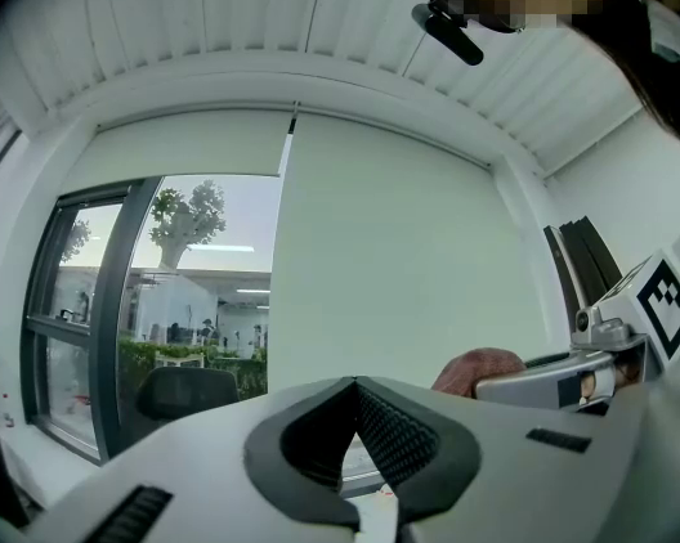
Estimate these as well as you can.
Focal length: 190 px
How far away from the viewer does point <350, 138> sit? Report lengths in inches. 44.8 in
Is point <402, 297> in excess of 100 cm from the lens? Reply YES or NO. NO
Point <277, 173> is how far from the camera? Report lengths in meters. 0.949 m
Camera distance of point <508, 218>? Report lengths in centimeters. 127.6 cm
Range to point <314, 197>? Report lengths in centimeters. 91.5 cm
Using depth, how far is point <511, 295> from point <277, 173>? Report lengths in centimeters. 158.9 cm
